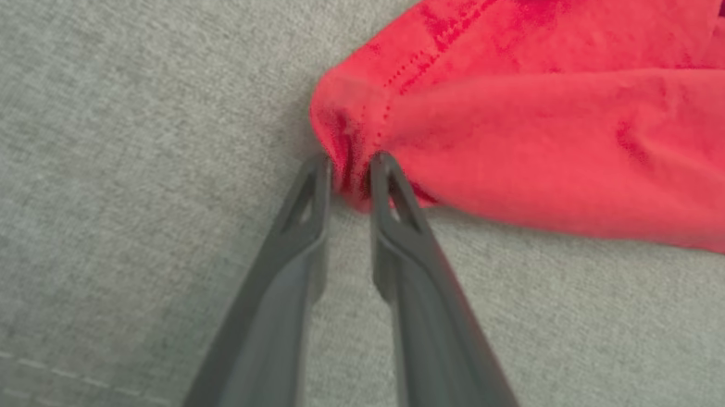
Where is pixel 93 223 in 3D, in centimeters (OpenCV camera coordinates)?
(-5.4, 0.4, 8.9)

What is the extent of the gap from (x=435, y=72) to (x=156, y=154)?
0.08 m

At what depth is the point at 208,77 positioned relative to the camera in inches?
3.97

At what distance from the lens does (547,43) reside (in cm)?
15.0

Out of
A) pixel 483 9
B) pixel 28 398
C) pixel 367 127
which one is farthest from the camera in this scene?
pixel 483 9

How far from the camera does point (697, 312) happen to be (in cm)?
19.8

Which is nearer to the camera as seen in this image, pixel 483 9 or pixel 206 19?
pixel 206 19

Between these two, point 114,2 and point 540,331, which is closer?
point 114,2

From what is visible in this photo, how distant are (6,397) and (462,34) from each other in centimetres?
14.6

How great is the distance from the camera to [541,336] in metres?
0.15

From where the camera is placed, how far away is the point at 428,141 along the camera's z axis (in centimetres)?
12.4

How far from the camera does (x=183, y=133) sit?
0.321 ft

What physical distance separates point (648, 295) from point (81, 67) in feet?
0.66

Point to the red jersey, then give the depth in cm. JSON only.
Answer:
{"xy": [605, 101], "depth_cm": 14.7}

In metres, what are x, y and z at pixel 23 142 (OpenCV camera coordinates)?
(-0.066, -0.012, 0.083)

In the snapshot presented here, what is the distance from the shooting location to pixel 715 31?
0.19 meters

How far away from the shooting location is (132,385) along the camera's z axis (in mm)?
94
